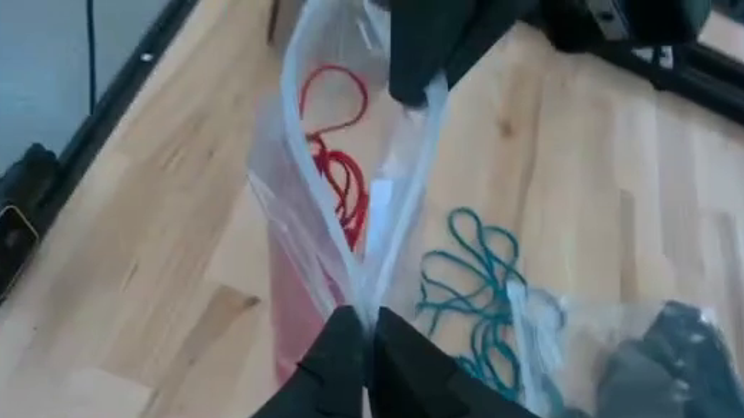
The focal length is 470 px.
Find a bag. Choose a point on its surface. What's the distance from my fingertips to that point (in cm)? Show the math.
Where the fingertips would meet: pixel (366, 335), depth ≈ 10.9 cm
Bag: pixel (625, 362), depth ≈ 32.4 cm
Ahead = object depth - fingertip depth = 32.4 - 10.9 = 21.5 cm
Right of the fingertips ≈ 20.4 cm
Down from the fingertips ≈ 5.6 cm
Distance = √(ahead² + right² + down²) = √(21.5² + 20.4² + 5.6²) = 30.2 cm
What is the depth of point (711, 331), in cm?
32.0
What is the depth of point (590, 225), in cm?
39.2
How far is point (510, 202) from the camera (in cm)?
38.0
